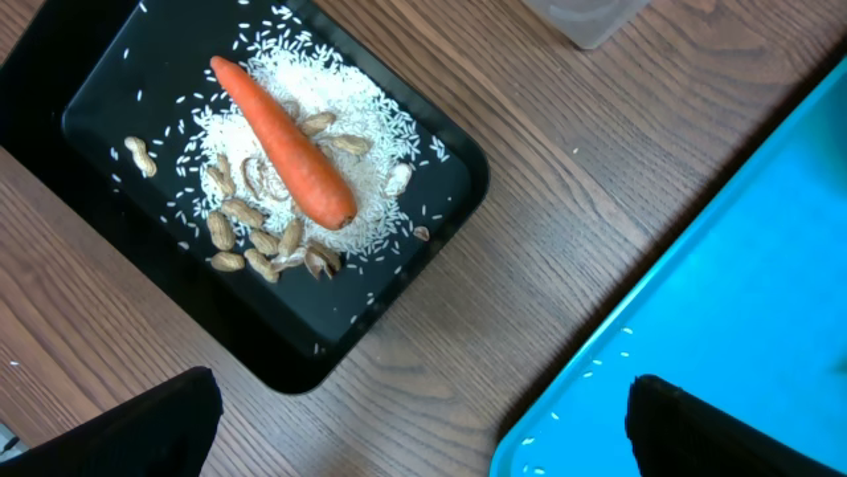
**State the position of the carrot relative to the fingertips of the gripper as x, y, z values in inches, with the camera axes being x right, y down, z forward.**
[-2.2, -2.3, 5.6]

